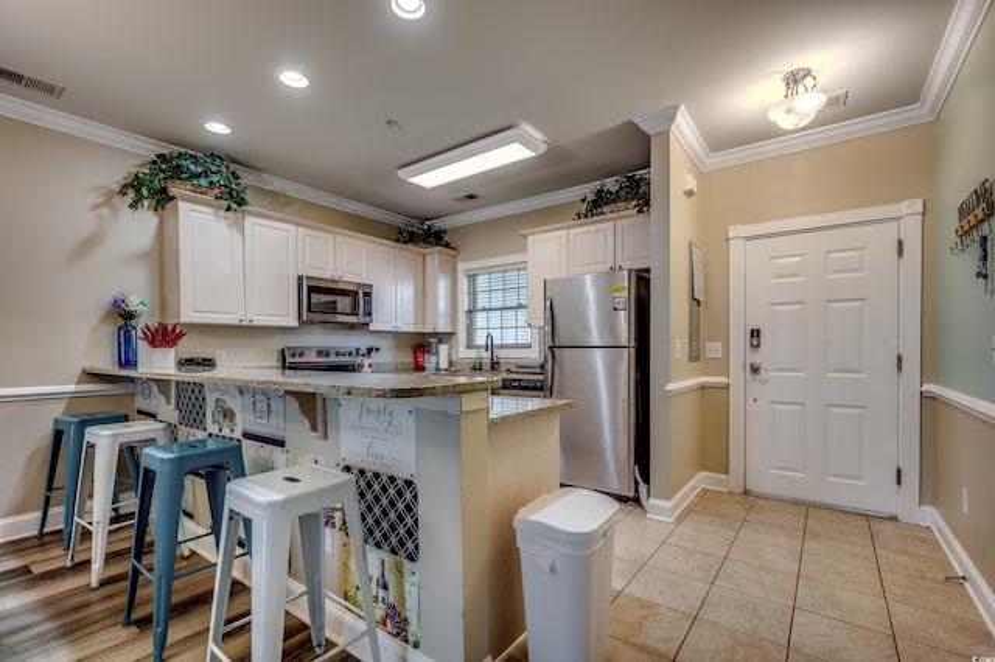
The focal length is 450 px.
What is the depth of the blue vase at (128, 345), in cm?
308.1
